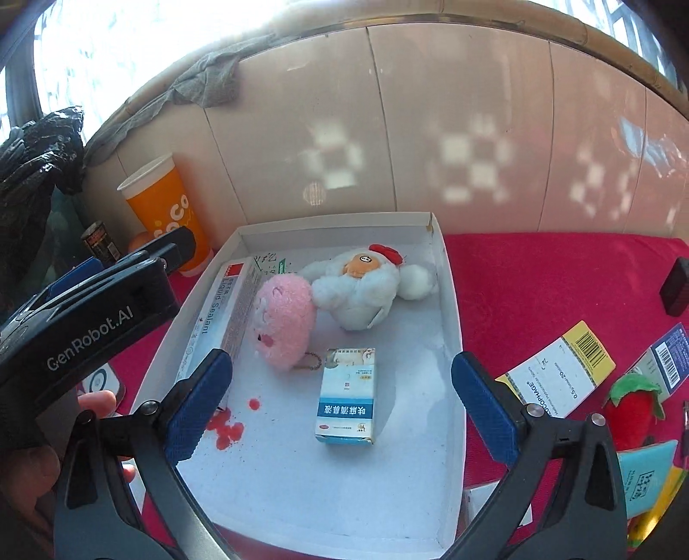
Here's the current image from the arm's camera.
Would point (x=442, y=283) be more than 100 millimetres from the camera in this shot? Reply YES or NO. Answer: YES.
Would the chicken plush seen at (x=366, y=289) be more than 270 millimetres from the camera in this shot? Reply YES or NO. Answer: NO.
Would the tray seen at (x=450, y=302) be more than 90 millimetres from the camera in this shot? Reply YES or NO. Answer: YES.
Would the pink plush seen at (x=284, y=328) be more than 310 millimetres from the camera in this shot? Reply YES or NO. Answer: NO.
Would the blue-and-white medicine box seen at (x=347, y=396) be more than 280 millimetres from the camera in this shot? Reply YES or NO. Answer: NO.
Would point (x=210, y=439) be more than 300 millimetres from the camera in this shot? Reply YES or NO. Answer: NO.
